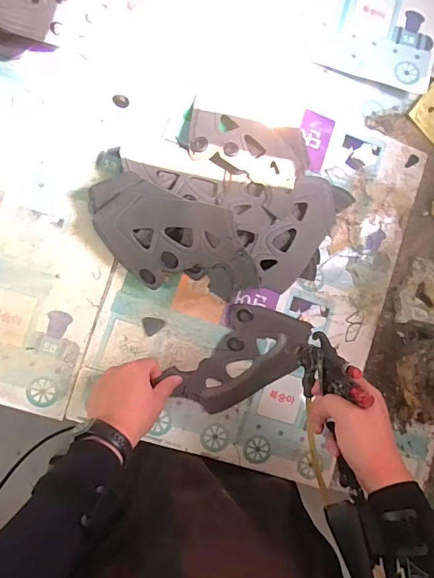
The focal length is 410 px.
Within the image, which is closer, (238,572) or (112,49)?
(238,572)

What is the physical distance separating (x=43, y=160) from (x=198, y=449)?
45.0 cm

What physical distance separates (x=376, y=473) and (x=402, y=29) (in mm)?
652

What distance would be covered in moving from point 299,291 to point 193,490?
0.304 meters

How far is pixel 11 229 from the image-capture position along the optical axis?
0.538 meters

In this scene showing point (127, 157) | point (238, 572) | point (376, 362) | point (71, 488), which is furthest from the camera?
point (376, 362)

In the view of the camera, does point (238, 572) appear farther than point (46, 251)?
No

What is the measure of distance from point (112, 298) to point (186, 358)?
13.2 centimetres

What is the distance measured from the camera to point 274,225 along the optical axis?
21.45 inches

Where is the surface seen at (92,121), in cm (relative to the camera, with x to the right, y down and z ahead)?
(-17.2, -23.1, 55.8)

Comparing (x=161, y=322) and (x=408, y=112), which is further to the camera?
(x=408, y=112)

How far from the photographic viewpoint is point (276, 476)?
586mm

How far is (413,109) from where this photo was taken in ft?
2.097

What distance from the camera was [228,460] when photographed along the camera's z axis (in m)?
0.572

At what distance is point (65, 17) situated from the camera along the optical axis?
54.4 cm

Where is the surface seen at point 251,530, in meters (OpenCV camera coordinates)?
(0.035, 0.243, 0.407)

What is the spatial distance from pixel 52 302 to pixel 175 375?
0.633 ft

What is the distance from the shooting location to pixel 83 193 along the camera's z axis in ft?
1.814

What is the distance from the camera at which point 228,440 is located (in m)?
0.574

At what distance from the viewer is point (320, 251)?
0.599 m

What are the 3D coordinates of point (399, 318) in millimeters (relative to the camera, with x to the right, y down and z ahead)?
(274, 44, 611)

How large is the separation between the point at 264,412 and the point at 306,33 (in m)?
0.573

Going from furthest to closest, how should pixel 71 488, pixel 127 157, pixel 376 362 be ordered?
pixel 376 362 > pixel 127 157 > pixel 71 488
